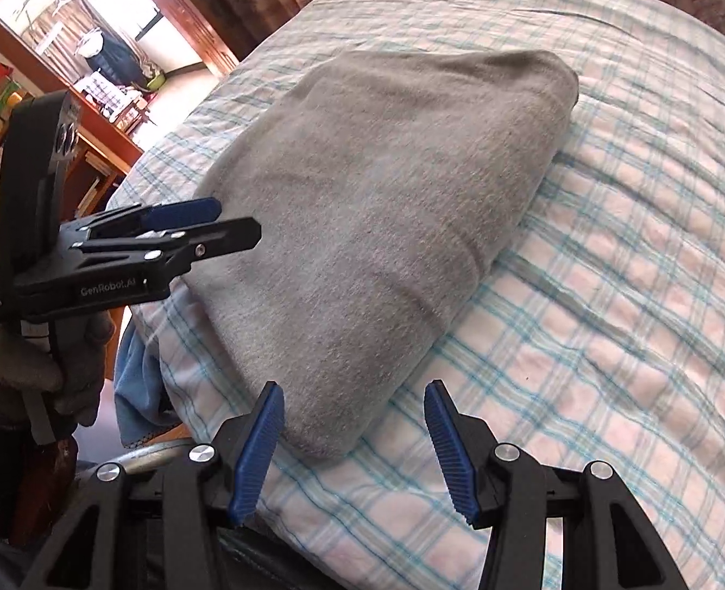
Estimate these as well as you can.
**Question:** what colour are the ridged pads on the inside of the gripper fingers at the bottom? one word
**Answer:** Blue

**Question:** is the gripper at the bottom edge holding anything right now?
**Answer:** No, its jaws are open and there's nothing gripped between them.

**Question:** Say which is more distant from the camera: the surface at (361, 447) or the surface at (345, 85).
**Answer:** The surface at (345, 85).

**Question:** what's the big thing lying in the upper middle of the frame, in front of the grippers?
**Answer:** It's a folded piece of soft, fuzzy fabric.

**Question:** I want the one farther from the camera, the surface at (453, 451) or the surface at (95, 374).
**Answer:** The surface at (95, 374).

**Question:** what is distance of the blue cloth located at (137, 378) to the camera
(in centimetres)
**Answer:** ~31.4 cm.

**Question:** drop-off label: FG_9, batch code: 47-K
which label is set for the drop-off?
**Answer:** FG_9

